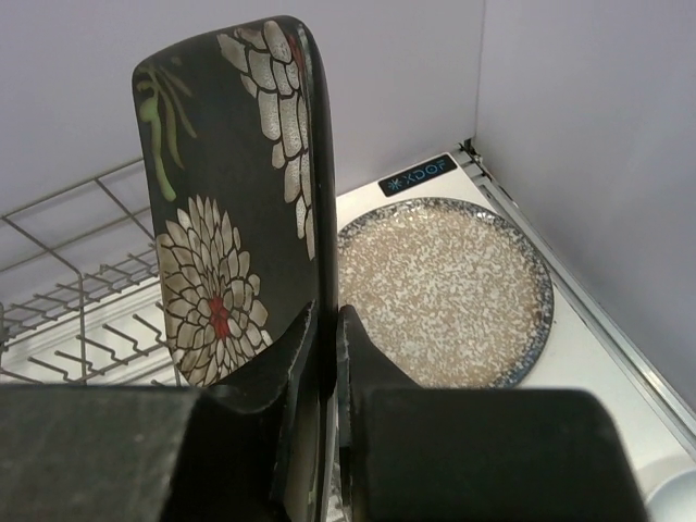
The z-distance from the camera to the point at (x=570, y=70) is 15 inches.
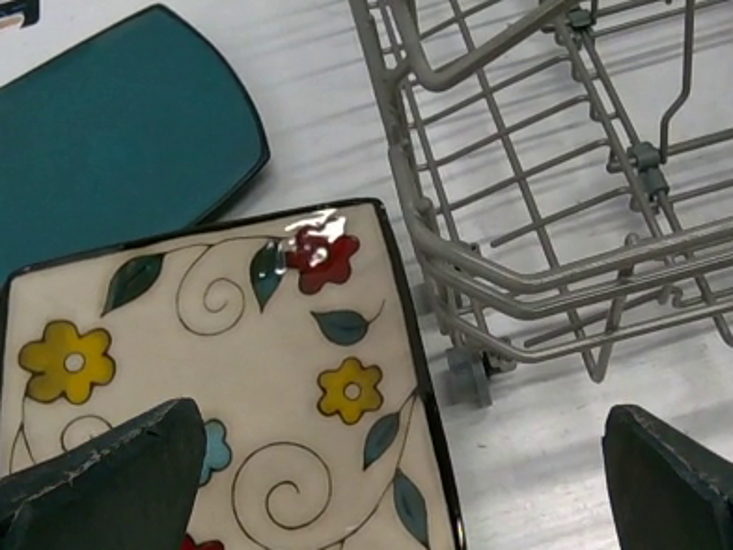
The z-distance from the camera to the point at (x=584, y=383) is 14 inches.
